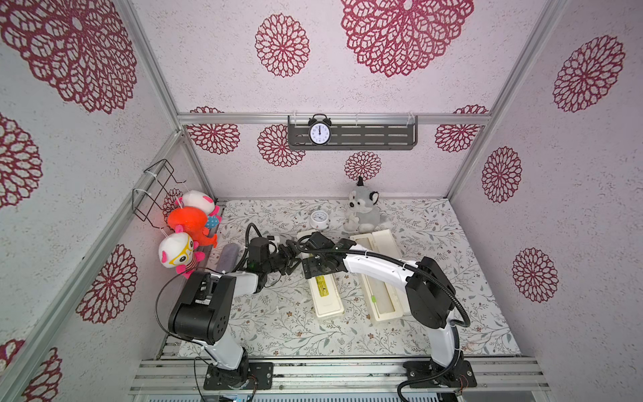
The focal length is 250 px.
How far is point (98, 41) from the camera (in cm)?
63.2
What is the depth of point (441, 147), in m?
1.079
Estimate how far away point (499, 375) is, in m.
0.774
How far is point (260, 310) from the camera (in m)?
0.889
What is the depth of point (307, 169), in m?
1.154
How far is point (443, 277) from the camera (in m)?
0.537
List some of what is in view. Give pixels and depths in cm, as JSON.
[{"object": "black alarm clock", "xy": [319, 129], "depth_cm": 91.1}, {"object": "red plush toy", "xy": [192, 220], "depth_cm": 89.0}, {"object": "white pink plush top", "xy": [199, 200], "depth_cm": 96.5}, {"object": "black wire basket", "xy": [154, 180], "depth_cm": 79.4}]
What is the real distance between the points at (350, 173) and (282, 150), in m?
0.333
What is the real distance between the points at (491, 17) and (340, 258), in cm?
83.5
